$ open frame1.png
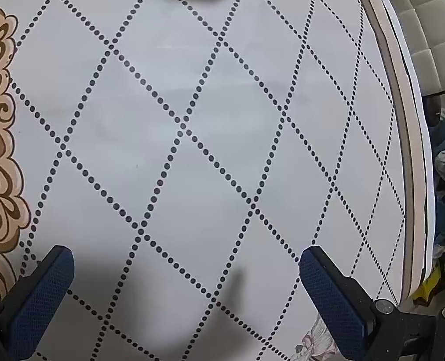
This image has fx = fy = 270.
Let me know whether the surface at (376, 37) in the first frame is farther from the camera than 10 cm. yes
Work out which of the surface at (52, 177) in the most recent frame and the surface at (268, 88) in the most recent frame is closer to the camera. surface at (52, 177) in the most recent frame
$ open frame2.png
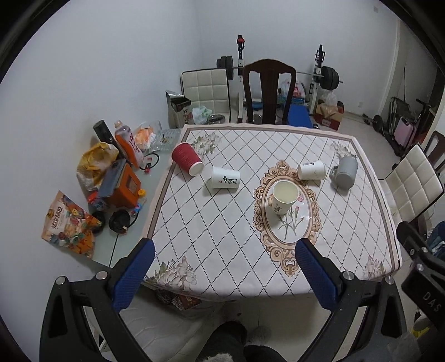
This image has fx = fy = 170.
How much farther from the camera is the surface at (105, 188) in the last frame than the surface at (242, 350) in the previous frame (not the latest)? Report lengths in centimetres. 28.6
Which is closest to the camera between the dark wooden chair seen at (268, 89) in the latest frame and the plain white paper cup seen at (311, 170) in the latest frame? plain white paper cup
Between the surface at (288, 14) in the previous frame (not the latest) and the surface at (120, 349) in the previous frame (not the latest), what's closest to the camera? surface at (120, 349) in the previous frame (not the latest)
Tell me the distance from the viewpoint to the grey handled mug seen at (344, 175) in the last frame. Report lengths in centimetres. 47.7
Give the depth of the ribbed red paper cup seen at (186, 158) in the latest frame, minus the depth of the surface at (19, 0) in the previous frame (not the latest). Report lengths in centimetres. 46.8
